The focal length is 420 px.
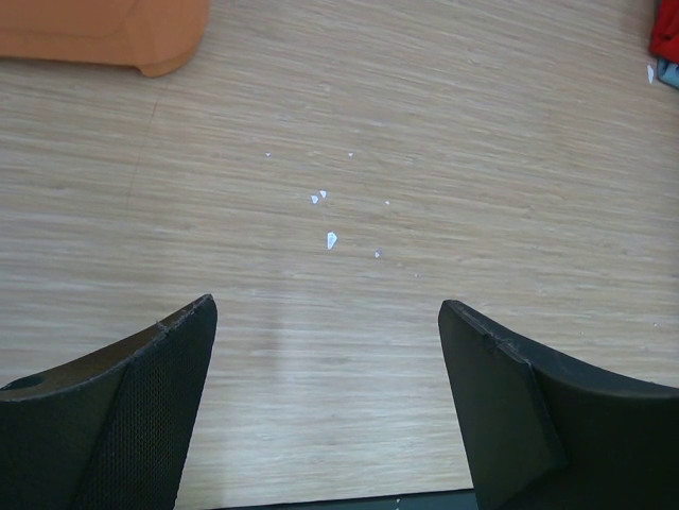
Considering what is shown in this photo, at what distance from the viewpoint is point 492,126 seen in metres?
0.470

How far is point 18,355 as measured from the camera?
0.983 ft

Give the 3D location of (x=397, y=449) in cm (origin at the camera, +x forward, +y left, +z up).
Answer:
(37.0, -5.1, -17.2)

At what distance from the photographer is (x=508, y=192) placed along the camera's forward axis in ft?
1.507

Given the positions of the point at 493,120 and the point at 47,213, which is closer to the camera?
the point at 47,213

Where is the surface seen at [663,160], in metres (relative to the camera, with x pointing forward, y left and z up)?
(0.547, -0.430, 0.128)

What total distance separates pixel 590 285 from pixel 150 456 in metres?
0.498

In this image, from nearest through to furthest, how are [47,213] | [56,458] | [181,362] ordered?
[56,458], [181,362], [47,213]

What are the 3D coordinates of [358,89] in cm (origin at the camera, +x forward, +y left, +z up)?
(42.7, -1.8, 17.2)

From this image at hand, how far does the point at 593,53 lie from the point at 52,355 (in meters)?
0.690

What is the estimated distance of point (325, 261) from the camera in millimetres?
382

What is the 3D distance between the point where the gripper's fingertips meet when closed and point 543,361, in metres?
0.077

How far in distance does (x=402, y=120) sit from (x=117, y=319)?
327mm

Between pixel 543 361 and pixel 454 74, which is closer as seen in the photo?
pixel 543 361

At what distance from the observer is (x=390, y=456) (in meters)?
0.367

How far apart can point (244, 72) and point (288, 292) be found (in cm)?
21.2

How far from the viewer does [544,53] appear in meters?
0.518

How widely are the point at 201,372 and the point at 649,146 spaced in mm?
639

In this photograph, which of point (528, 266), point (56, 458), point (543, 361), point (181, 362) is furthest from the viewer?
point (528, 266)

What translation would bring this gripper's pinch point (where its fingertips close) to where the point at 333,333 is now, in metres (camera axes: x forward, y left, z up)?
(0.223, 0.003, -0.049)

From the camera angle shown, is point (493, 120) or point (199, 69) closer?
point (199, 69)

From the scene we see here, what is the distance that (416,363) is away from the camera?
0.390m

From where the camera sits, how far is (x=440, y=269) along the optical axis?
16.37 inches

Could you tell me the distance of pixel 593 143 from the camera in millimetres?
514

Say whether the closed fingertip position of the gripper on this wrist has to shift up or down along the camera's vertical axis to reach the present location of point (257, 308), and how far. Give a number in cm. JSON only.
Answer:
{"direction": "down", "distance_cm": 2.6}

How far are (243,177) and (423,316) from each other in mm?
212

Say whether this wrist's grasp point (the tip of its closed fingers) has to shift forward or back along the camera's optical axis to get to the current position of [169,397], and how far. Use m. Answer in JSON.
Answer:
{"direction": "back", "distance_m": 0.043}
